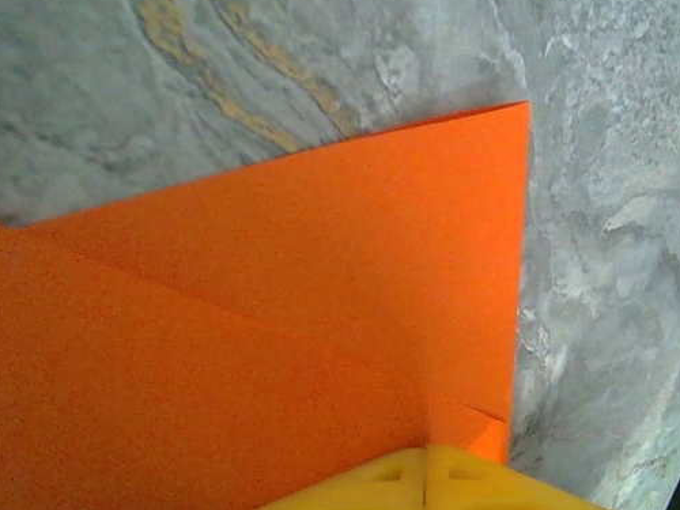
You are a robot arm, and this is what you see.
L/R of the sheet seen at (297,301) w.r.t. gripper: left
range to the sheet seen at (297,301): 6.4 cm
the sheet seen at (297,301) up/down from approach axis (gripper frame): up 4.1 cm
